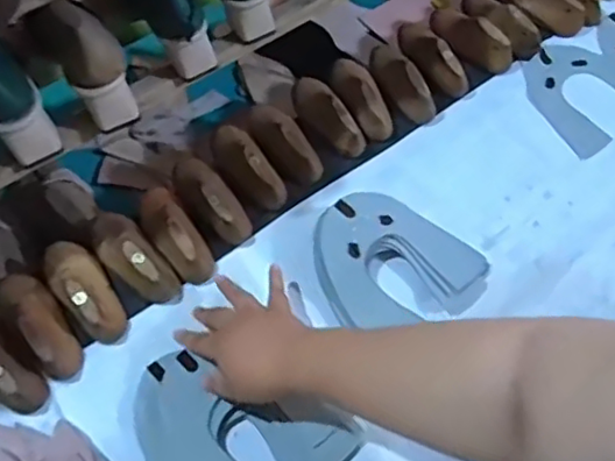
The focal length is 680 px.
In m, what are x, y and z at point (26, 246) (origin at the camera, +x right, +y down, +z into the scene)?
(-0.358, 0.015, 0.940)

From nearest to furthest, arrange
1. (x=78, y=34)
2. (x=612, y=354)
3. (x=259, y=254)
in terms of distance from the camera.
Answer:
(x=612, y=354), (x=78, y=34), (x=259, y=254)

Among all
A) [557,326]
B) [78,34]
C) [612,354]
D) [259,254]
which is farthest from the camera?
[259,254]

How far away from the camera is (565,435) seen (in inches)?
15.03

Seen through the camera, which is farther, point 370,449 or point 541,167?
point 541,167

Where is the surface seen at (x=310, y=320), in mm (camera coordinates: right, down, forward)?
(6, 94, 752)

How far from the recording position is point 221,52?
0.797 m

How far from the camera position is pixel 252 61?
43.78 inches

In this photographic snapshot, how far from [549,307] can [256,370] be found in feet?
1.062

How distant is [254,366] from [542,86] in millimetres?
518

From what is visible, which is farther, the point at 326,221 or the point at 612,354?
the point at 326,221

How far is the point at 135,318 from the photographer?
0.779m

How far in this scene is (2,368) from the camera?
0.716 metres

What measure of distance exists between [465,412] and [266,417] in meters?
0.274

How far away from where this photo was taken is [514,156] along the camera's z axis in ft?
2.682

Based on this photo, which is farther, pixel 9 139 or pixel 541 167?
pixel 541 167

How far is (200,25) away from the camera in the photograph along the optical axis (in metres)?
0.727

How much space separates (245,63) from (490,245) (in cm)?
54.7

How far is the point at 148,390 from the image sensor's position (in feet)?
2.367

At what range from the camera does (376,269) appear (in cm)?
77.1

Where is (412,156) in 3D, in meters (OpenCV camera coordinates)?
(0.131, -0.092, 0.820)

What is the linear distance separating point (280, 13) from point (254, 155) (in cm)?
21.1

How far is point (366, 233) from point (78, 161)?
0.508m
